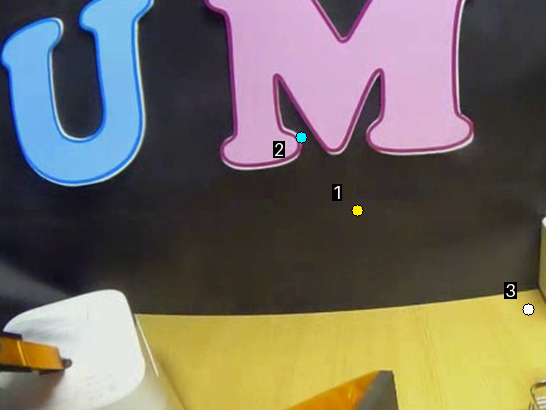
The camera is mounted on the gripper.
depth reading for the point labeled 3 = 619 millimeters
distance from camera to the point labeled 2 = 574 millimeters
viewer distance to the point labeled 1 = 630 millimeters
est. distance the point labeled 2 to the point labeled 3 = 514 millimeters
